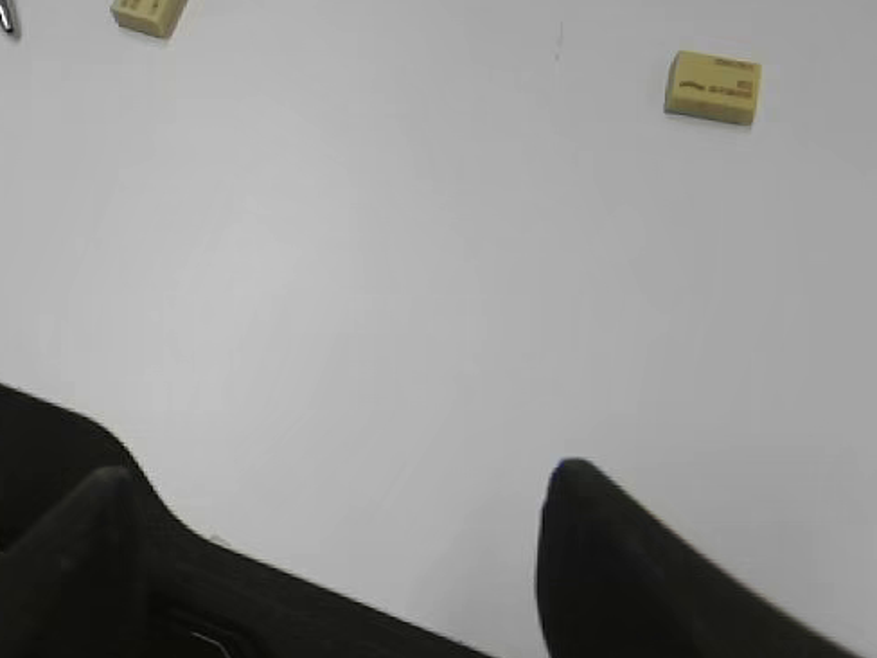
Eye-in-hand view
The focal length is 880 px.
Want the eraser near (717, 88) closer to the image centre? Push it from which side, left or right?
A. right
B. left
A.

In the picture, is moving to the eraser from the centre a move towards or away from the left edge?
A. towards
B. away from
B.

